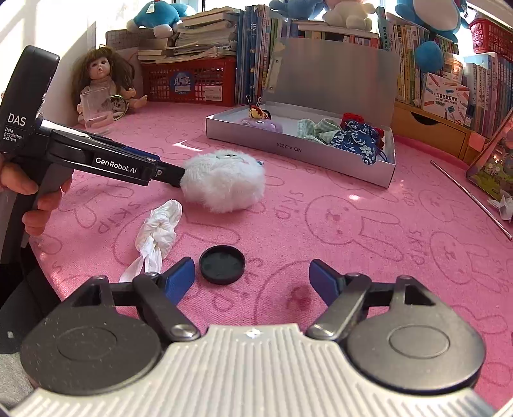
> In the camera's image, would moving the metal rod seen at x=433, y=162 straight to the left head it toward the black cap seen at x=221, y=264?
yes
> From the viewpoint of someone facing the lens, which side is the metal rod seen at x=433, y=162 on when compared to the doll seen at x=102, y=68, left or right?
left
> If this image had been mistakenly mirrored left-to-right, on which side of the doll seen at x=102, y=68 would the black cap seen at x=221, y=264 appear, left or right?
left
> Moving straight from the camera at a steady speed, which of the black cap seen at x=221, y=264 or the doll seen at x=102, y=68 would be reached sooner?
the black cap
